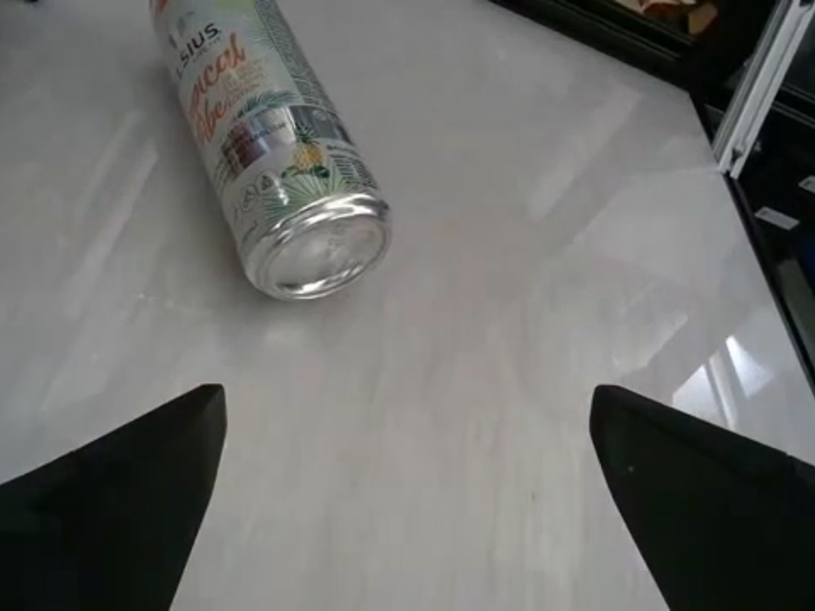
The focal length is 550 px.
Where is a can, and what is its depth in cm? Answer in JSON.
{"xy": [287, 170], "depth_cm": 18.2}
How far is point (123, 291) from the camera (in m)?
0.201
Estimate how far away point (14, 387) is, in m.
0.170
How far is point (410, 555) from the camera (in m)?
0.183
